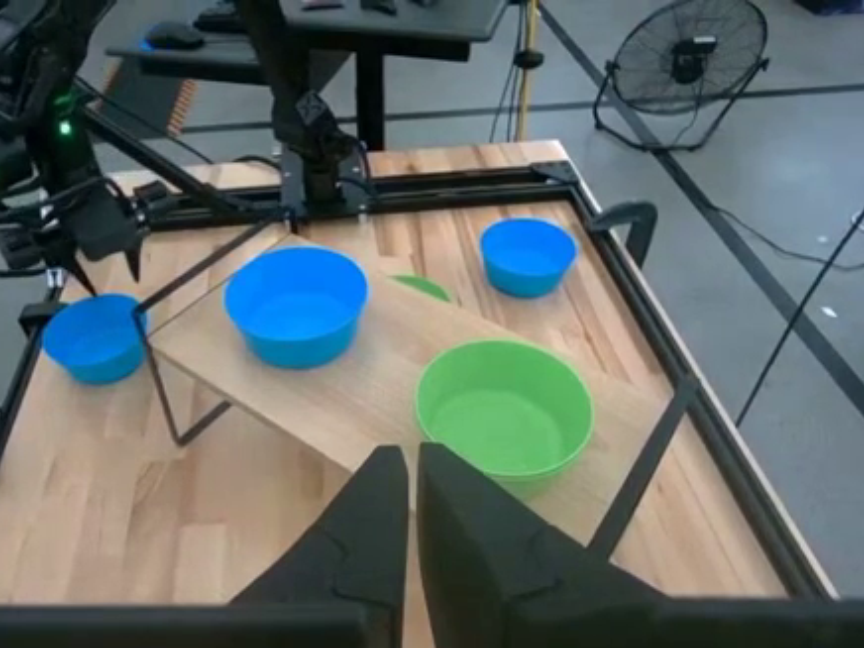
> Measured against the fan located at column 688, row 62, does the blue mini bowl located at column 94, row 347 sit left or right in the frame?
left
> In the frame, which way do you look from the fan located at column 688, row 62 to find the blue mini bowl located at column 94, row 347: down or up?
down
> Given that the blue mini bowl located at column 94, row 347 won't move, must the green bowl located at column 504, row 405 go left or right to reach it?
left
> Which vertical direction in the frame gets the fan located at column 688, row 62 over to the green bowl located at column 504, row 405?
down
